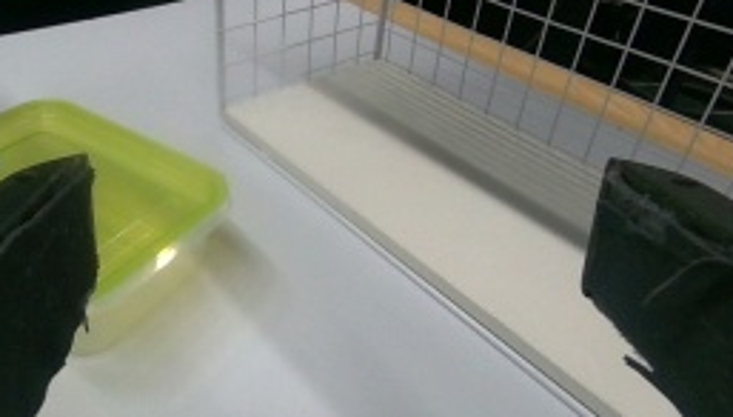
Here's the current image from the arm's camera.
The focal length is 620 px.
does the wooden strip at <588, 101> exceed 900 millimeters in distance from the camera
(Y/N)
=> N
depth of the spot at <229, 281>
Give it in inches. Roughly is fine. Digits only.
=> 12
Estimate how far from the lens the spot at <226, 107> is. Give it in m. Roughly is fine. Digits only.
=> 0.45
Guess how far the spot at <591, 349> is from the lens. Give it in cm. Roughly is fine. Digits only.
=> 30
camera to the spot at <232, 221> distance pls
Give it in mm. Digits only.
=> 352
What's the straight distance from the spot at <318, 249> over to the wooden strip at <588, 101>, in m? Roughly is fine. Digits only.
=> 0.29
